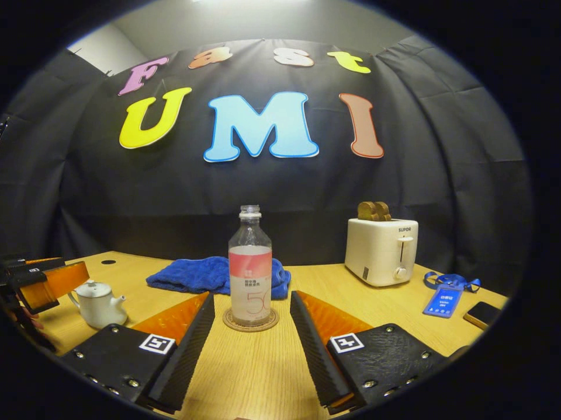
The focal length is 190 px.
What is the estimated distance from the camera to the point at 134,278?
34.6 cm

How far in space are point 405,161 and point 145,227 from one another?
951 millimetres

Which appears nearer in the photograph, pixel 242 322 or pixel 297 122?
pixel 242 322

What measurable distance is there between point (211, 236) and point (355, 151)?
0.535m

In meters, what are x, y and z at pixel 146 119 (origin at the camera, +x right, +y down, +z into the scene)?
(-0.471, -0.388, 0.476)

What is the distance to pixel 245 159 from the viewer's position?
0.510 m

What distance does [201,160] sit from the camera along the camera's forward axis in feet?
1.644

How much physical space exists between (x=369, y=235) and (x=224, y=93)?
2.164 feet

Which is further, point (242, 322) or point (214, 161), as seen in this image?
point (214, 161)

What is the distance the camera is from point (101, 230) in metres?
0.491

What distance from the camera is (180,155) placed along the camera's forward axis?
495 mm

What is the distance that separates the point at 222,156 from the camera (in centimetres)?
50.3

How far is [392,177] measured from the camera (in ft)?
1.790

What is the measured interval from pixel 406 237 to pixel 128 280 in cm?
66.9

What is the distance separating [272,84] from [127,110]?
23.31 inches

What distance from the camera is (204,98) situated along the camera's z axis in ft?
1.645

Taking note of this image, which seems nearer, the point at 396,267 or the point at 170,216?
the point at 396,267

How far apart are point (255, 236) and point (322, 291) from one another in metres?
0.245

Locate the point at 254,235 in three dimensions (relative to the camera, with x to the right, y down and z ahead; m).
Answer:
(-0.033, 0.038, 0.240)

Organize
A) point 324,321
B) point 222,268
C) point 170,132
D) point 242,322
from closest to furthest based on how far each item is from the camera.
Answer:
point 324,321 < point 242,322 < point 222,268 < point 170,132

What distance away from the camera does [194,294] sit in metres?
0.325

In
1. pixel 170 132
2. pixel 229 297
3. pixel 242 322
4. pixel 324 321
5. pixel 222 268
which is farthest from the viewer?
pixel 170 132

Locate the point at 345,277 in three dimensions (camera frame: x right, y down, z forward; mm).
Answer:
(176, 197, 439)
